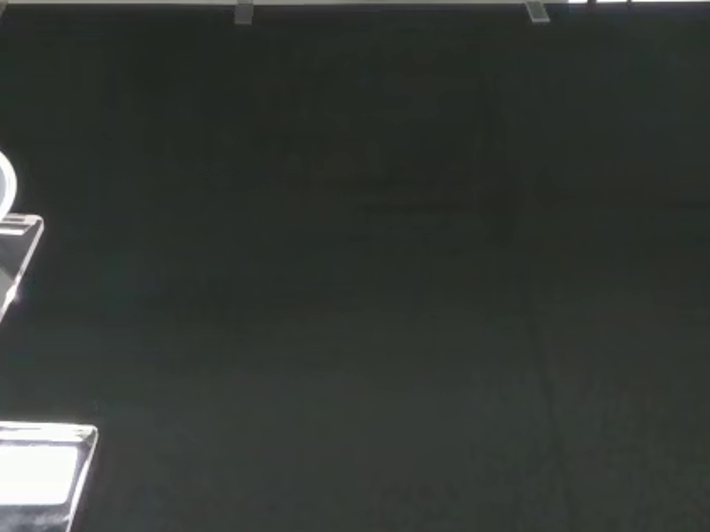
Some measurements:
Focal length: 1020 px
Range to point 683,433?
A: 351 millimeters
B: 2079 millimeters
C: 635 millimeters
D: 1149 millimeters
C: 635 millimeters
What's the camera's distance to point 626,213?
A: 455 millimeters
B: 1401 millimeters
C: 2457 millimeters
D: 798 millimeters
D: 798 millimeters
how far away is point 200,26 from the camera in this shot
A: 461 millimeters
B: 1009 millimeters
B: 1009 millimeters
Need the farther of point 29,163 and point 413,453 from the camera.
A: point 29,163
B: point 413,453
A: point 29,163
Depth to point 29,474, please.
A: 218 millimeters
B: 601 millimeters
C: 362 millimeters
B: 601 millimeters
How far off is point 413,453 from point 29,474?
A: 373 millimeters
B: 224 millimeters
B: 224 millimeters
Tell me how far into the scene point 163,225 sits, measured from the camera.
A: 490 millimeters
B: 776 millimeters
B: 776 millimeters
